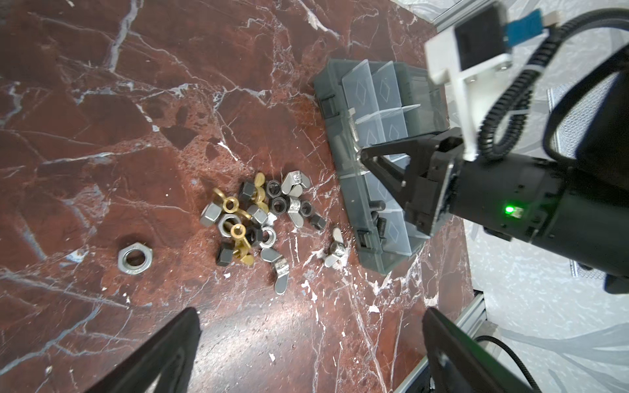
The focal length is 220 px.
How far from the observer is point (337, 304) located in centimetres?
33.3

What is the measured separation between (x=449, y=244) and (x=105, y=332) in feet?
2.094

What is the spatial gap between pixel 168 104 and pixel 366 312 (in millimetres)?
386

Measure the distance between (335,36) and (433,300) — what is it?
537 millimetres

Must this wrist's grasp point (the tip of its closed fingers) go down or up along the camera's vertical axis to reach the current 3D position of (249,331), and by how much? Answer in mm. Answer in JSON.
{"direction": "down", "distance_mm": 97}

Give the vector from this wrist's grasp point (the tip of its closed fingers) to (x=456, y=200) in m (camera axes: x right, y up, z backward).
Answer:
(0.117, 0.047, -0.083)

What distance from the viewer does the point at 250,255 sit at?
256mm

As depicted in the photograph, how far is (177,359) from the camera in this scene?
0.080 metres

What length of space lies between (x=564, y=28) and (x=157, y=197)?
328mm

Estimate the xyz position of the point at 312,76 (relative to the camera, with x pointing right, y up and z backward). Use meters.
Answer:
(0.000, 0.170, -0.335)

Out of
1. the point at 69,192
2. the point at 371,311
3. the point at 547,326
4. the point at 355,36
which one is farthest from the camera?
the point at 547,326

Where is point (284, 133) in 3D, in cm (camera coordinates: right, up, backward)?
(-3.8, 7.9, -30.0)

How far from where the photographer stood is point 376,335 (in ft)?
1.238

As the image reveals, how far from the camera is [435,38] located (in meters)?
0.162

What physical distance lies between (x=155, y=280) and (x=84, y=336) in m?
0.057

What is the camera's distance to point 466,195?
0.171 m

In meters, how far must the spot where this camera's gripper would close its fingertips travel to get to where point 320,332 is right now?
0.254

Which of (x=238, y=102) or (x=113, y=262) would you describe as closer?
(x=113, y=262)

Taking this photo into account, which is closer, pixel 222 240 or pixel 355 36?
pixel 222 240

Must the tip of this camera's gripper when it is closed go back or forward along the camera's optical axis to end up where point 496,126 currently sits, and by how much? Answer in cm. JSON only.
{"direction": "forward", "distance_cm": 5.1}

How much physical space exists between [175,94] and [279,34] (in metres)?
0.168

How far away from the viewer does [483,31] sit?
0.472 ft

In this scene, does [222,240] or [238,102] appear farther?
[238,102]

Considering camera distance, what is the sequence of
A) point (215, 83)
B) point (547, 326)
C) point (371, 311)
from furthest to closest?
point (547, 326)
point (371, 311)
point (215, 83)

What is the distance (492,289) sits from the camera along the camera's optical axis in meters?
0.624

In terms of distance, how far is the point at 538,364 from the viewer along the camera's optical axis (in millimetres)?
572

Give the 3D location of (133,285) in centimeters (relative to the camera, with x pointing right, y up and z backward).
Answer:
(-16.2, -7.5, -19.9)
